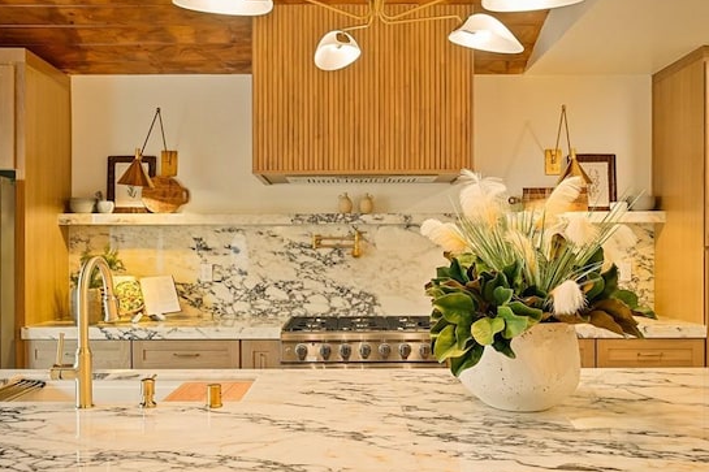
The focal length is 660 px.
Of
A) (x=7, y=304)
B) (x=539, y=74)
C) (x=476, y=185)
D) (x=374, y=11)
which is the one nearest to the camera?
(x=476, y=185)

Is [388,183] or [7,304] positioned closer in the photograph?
[7,304]

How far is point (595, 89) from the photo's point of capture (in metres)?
4.05

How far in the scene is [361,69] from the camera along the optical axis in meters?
3.54

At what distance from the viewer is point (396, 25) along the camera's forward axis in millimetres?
3558

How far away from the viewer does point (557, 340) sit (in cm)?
146

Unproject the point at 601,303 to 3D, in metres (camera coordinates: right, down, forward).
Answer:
(0.55, 0.15, 1.48)

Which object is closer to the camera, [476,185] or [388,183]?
[476,185]

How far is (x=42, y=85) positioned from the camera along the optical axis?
370cm

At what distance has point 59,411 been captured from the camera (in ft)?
5.11

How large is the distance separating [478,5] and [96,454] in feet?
10.3

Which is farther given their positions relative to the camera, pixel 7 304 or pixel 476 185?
pixel 7 304

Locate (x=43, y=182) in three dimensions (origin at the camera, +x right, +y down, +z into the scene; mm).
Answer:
(-1736, -298, 3695)

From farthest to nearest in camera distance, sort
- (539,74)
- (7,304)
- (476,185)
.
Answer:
(539,74)
(7,304)
(476,185)

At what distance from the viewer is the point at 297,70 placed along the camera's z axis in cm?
354

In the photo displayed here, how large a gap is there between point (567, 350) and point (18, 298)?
3015 millimetres

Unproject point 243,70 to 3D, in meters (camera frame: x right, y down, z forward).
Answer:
(-0.68, -1.02, 4.09)

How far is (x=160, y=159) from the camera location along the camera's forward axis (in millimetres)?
4069

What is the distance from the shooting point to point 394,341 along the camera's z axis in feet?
11.0

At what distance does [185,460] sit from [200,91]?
128 inches

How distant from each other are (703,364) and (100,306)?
321 centimetres

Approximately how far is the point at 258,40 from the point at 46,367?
205cm

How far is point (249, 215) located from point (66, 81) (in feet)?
4.57
